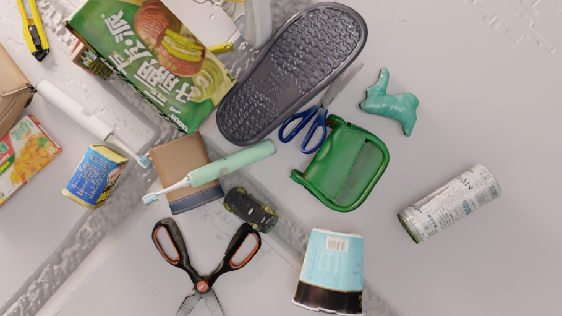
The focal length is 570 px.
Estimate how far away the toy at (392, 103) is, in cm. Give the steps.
Edges: (366, 89), (416, 119)
True size across the view ≈ 9.0 cm
Size in pixels = √((416 - 366)² + (119 - 89)²) = 58 px
Distance from the camera = focal length × true size / size in pixels = 570 × 9.0 / 58 = 88.4 cm
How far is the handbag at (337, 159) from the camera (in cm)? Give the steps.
Edges: (366, 129), (319, 201)
True size across the view ≈ 13.1 cm
Size in pixels = √((366 - 319)² + (201 - 129)²) = 86 px
Distance from the camera = focal length × true size / size in pixels = 570 × 13.1 / 86 = 86.8 cm
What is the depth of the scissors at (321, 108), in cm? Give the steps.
Edges: (283, 142), (362, 63)
True size across the view ≈ 17.3 cm
Size in pixels = √((362 - 283)² + (142 - 63)²) = 112 px
Distance from the camera = focal length × true size / size in pixels = 570 × 17.3 / 112 = 88.0 cm
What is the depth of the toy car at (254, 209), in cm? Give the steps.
Edges: (226, 193), (274, 227)
True size across the view ≈ 9.2 cm
Size in pixels = √((274 - 226)² + (227 - 193)²) = 59 px
Distance from the camera = focal length × true size / size in pixels = 570 × 9.2 / 59 = 88.9 cm
